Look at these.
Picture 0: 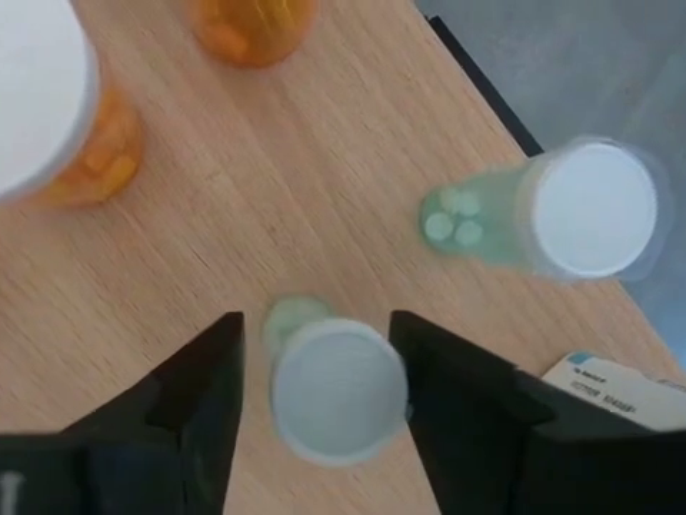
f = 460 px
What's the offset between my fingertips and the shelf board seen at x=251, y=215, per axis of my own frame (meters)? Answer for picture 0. 0.019 m to the left, 0.017 m up and 0.043 m forward
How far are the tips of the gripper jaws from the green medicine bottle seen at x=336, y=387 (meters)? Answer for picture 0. 0.026 m
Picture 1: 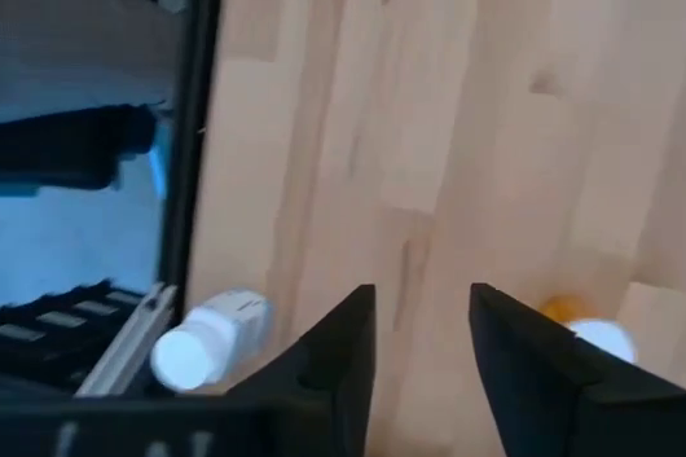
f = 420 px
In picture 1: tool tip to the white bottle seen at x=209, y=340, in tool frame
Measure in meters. 0.129 m to the left, 0.103 m down and 0.129 m forward
